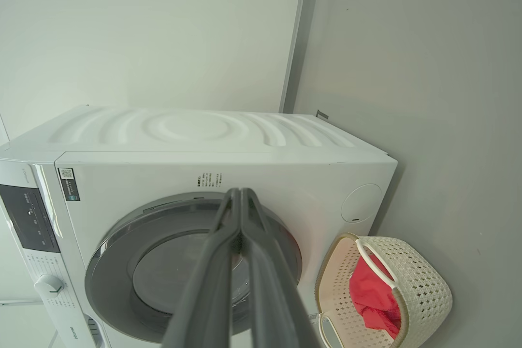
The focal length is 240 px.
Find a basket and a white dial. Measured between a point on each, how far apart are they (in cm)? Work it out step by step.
Basket: at (422, 293), depth: about 35.2 cm
White dial: at (48, 285), depth: about 43.6 cm
Offset across the image: about 63.6 cm
Depth offset = 43.6 - 35.2 = 8.4 cm
Straight-line distance = sqrt(offset across the image^2 + depth offset^2) = sqrt(63.6^2 + 8.4^2) = 64.2 cm
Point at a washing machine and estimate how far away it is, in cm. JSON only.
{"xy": [129, 197], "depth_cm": 38.5}
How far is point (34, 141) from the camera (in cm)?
39.1
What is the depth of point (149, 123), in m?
0.503
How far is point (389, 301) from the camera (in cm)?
39.6
